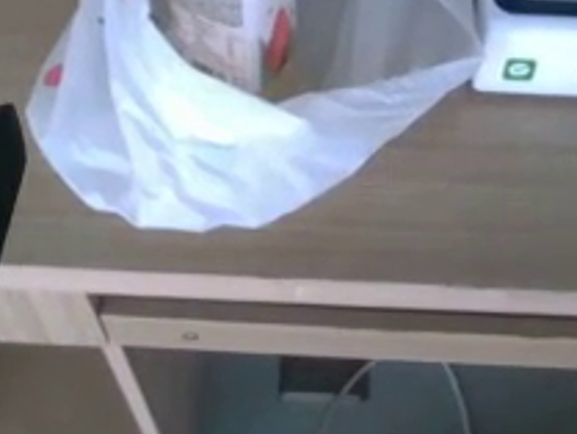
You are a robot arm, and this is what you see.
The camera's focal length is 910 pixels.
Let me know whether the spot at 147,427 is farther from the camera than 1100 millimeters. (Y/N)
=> N
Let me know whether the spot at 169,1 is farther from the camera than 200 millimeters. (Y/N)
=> Y
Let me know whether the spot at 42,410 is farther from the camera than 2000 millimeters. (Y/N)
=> N
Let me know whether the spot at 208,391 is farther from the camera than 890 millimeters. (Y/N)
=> Y
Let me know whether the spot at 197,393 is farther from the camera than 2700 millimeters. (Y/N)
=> N
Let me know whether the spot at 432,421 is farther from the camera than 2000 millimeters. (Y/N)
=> N
